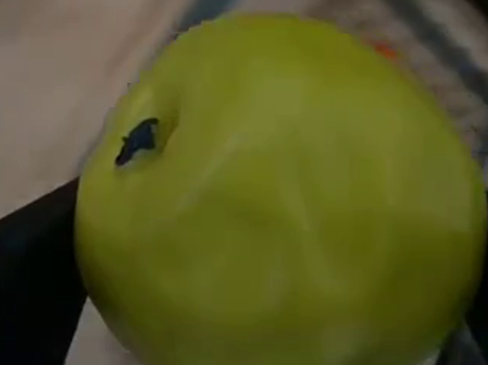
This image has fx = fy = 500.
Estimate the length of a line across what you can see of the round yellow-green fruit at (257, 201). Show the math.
Physical size: about 7.2 cm
Edge pixels: (77, 201), (487, 201)
Size in the image = 487 - 77 = 410 px
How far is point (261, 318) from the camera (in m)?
0.073
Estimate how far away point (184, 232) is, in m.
0.076
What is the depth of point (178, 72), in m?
0.090
